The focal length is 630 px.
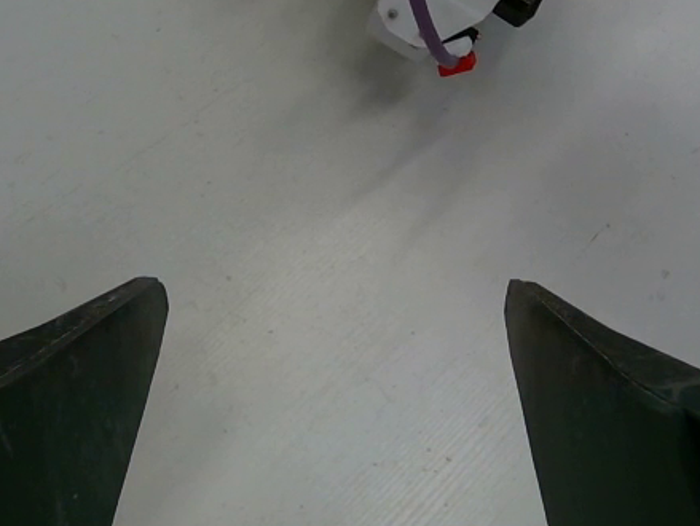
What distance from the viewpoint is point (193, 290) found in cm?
35.3

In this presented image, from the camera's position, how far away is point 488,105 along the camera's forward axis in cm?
41.6

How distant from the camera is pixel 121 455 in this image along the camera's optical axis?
0.129m

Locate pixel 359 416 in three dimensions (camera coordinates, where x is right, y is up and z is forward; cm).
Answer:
(0.6, -8.4, 35.1)

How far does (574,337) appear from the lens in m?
0.105

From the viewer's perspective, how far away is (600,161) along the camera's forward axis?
1.379 feet

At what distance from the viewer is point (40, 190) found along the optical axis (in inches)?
13.84

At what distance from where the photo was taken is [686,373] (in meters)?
0.091

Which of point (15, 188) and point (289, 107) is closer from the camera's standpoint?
point (15, 188)

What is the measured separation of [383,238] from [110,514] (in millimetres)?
271

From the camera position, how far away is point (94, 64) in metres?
0.376

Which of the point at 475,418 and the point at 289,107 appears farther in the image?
the point at 289,107

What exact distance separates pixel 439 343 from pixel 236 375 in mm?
117

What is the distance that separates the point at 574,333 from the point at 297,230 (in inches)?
10.87

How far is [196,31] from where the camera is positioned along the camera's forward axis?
39.3 cm

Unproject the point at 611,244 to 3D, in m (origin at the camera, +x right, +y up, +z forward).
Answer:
(0.171, 0.012, 0.406)

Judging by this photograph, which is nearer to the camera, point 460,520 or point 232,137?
point 460,520

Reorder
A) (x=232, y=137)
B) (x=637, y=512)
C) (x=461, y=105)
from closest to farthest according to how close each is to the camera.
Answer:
(x=637, y=512), (x=232, y=137), (x=461, y=105)

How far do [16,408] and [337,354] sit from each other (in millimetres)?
273

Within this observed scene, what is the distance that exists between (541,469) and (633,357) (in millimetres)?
40

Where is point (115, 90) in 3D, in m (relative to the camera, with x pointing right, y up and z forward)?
(-0.142, 0.105, 0.374)

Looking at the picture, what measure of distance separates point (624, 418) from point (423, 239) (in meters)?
0.300

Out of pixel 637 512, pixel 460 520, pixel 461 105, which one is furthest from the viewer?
pixel 461 105
